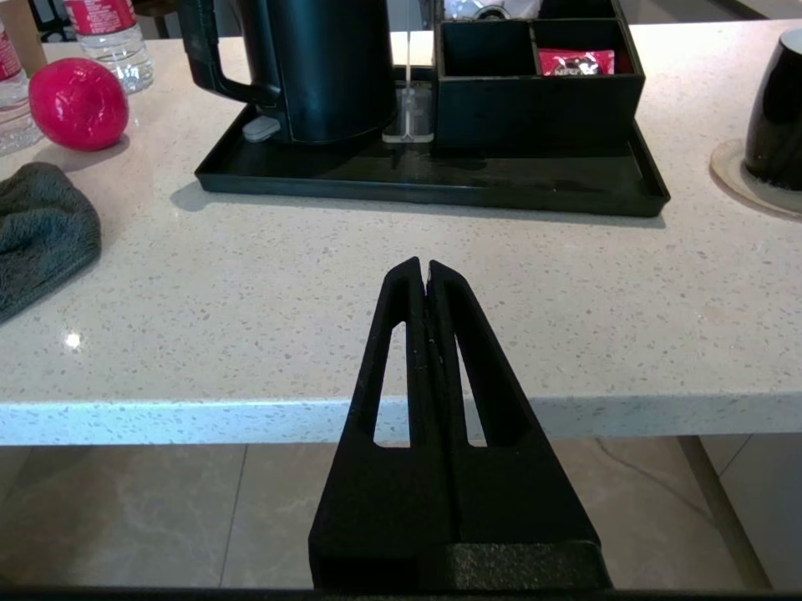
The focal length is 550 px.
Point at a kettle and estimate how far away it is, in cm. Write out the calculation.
Pixel: (326, 67)
Edge pixels: (191, 72), (393, 72)
Size in pixels = 393 - 191 = 202 px
True size ~ 16.7 cm
Distance = focal length * true size / size in pixels = 550 * 16.7 / 202 = 45.5 cm
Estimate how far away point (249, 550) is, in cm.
110.5
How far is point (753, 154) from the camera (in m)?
0.432
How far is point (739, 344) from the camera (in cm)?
31.2
